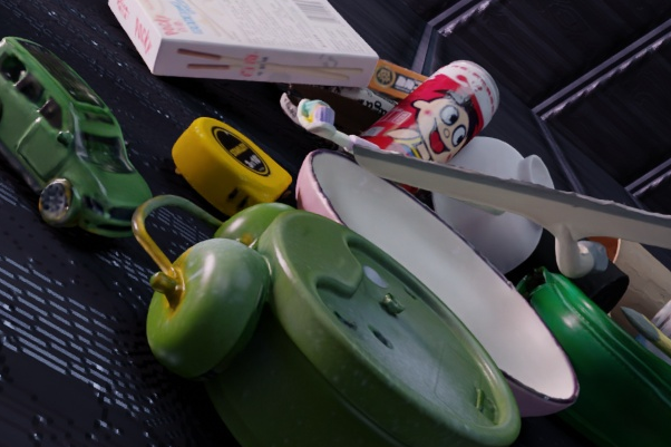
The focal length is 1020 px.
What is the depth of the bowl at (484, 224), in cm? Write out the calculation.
Edge pixels: (450, 161), (539, 242)
Real size ~ 8.9 cm
Size in pixels = sqrt((539 - 450)**2 + (242 - 161)**2) = 120 px
Distance = focal length * real size / size in pixels = 1020 * 8.9 / 120 = 75.7 cm
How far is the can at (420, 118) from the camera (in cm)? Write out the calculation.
Edge pixels: (384, 150), (483, 67)
Real size ~ 8.8 cm
Size in pixels = sqrt((483 - 384)**2 + (150 - 67)**2) = 129 px
Distance = focal length * real size / size in pixels = 1020 * 8.8 / 129 = 69.6 cm
